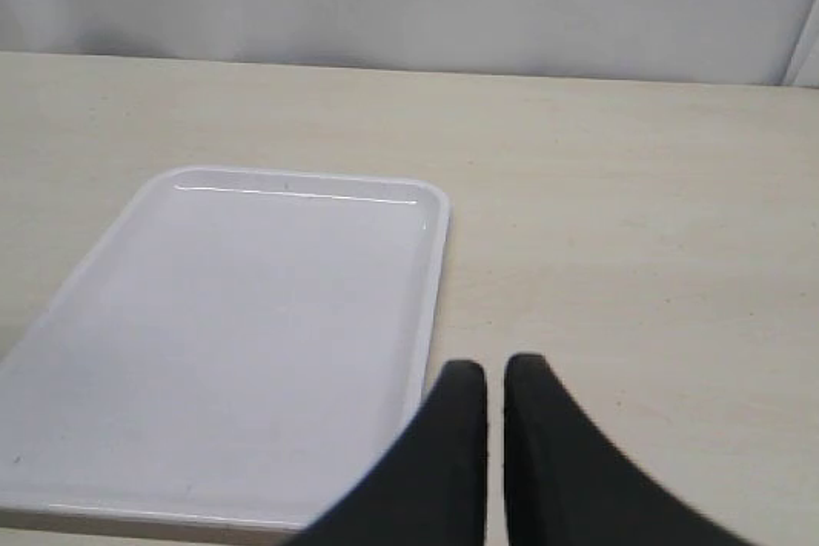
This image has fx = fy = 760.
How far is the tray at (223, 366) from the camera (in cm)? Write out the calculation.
True span ~ 21.0 cm
Opposite edges: (28, 333), (426, 362)
Apparent span = sqrt((426 - 28)**2 + (362 - 333)**2) = 399 px
Distance = focal length * true span / apparent span = 760 * 21.0 / 399 = 40.0 cm
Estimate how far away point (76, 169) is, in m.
0.538
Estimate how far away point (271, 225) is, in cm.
50.0
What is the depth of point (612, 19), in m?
0.669
